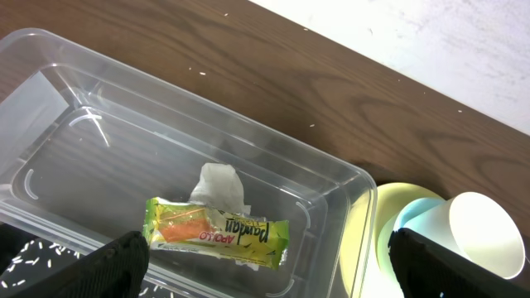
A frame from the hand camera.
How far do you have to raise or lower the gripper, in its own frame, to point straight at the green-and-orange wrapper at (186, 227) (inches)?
3.8 inches down

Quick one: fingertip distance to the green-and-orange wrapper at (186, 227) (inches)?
6.6 inches

